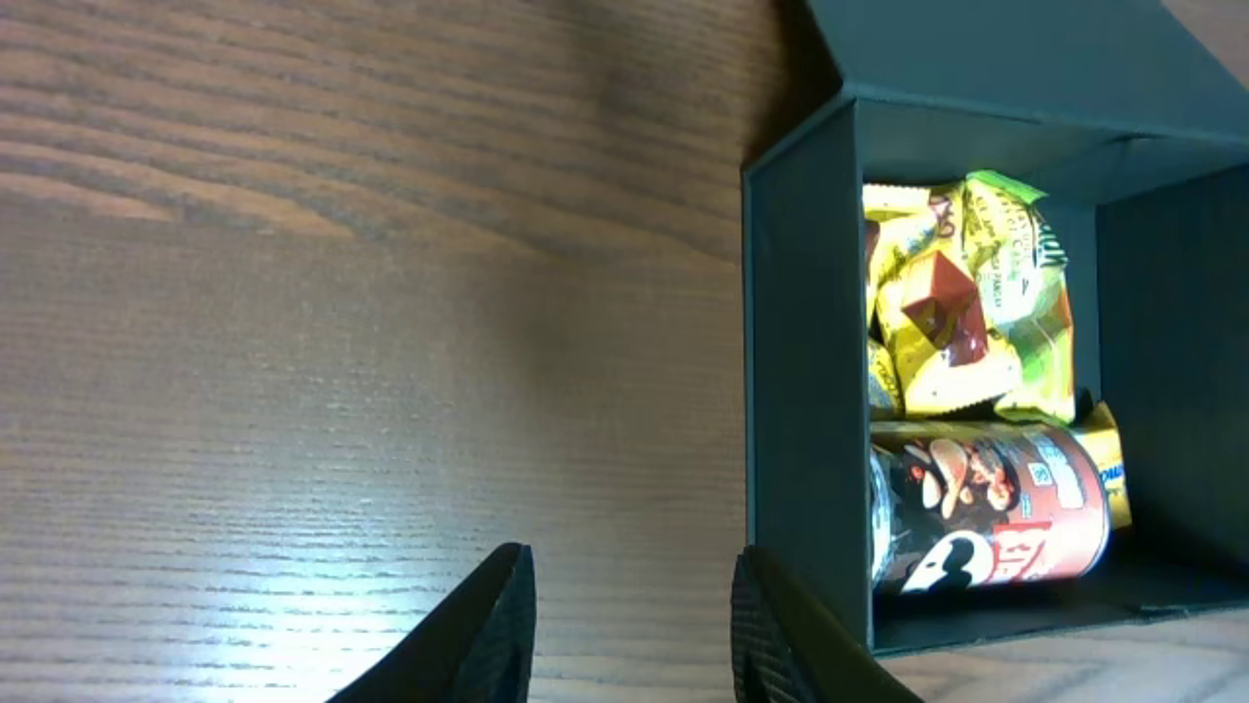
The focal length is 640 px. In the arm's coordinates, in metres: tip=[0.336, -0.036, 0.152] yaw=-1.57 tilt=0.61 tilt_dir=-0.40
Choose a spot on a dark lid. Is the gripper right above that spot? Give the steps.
Dark lid: pixel (1086, 61)
Going straight down, the gripper lands at: (520, 474)
Offset right in the image: about 0.212 m
Offset up in the image: about 0.166 m
Image right, in the arm's axes = (cos(yaw), sin(yaw)) = (cos(-1.57), sin(-1.57)) = (0.001, -1.000)
Image up, in the arm's axes = (-sin(yaw), cos(yaw)) = (1.000, 0.001)
Move = offset right * image right + offset up * image up = 0.212 * (0.001, -1.000) + 0.166 * (1.000, 0.001) = (0.166, -0.212) m
Goal = tip + move = (0.336, -0.036) + (0.166, -0.212) = (0.502, -0.248) m
Distance to move = sqrt(0.166^2 + (-0.212)^2) = 0.269 m
Lined up (within 0.02 m)? 0.269 >= 0.02, so no
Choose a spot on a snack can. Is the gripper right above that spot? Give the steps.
Snack can: pixel (990, 500)
Going straight down, the gripper lands at: (520, 474)
Offset right in the image: about 0.155 m
Offset up in the image: about -0.005 m
Image right, in the arm's axes = (cos(yaw), sin(yaw)) = (cos(-1.57), sin(-1.57)) = (0.001, -1.000)
Image up, in the arm's axes = (-sin(yaw), cos(yaw)) = (1.000, 0.001)
Move = offset right * image right + offset up * image up = 0.155 * (0.001, -1.000) + (-0.005) * (1.000, 0.001) = (-0.005, -0.155) m
Goal = tip + move = (0.336, -0.036) + (-0.005, -0.155) = (0.331, -0.191) m
Distance to move = sqrt((-0.005)^2 + (-0.155)^2) = 0.155 m
Lined up (within 0.02 m)? 0.155 >= 0.02, so no
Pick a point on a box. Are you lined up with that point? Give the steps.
Box: pixel (1064, 94)
Going straight down, the gripper lands at: (520, 474)
Offset right in the image: about 0.190 m
Offset up in the image: about 0.144 m
Image right, in the arm's axes = (cos(yaw), sin(yaw)) = (cos(-1.57), sin(-1.57)) = (0.001, -1.000)
Image up, in the arm's axes = (-sin(yaw), cos(yaw)) = (1.000, 0.001)
Move = offset right * image right + offset up * image up = 0.190 * (0.001, -1.000) + 0.144 * (1.000, 0.001) = (0.144, -0.190) m
Goal = tip + move = (0.336, -0.036) + (0.144, -0.190) = (0.480, -0.226) m
Distance to move = sqrt(0.144^2 + (-0.190)^2) = 0.238 m
Lined up (within 0.02 m)? 0.238 >= 0.02, so no
